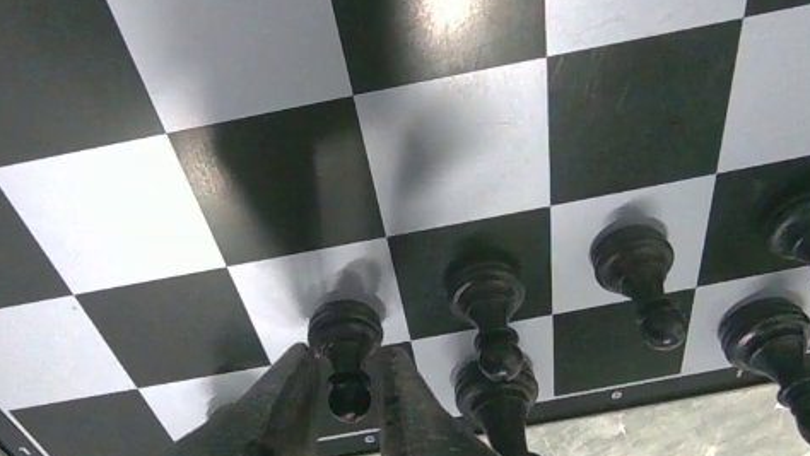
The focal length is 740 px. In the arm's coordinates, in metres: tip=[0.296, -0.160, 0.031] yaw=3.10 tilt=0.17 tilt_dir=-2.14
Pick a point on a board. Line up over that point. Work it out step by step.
Board: pixel (127, 101)
Spot straight below the gripper: (347, 338)
Offset right in the picture ≈ -0.034 m
Offset up in the picture ≈ 0.054 m
Picture right, in the arm's axes = (cos(yaw), sin(yaw)) = (cos(3.10), sin(3.10)) = (-0.999, 0.042)
Picture up, in the arm's axes = (-sin(yaw), cos(yaw)) = (-0.042, -0.999)
Move = offset right · picture right + offset up · picture up = -0.034 · (-0.999, 0.042) + 0.054 · (-0.042, -0.999) = (0.032, -0.055) m
Target = tip + move = (0.296, -0.160) + (0.032, -0.055) = (0.328, -0.215) m
Length of the move = √(0.032² + (-0.055)²) = 0.064 m
Lined up already (within 0.02 m)? 0.064 ≥ 0.02, so no
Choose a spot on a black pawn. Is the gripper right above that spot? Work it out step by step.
Black pawn: pixel (629, 255)
Spot straight below the gripper: (347, 338)
Offset right in the picture ≈ 0.055 m
Offset up in the picture ≈ 0.018 m
Picture right, in the arm's axes = (cos(yaw), sin(yaw)) = (cos(3.10), sin(3.10)) = (-0.999, 0.042)
Picture up, in the arm's axes = (-sin(yaw), cos(yaw)) = (-0.042, -0.999)
Move = offset right · picture right + offset up · picture up = 0.055 · (-0.999, 0.042) + 0.018 · (-0.042, -0.999) = (-0.056, -0.016) m
Target = tip + move = (0.296, -0.160) + (-0.056, -0.016) = (0.240, -0.176) m
Length of the move = √((-0.056)² + (-0.016)²) = 0.058 m
Lined up (within 0.02 m)? 0.058 ≥ 0.02, so no
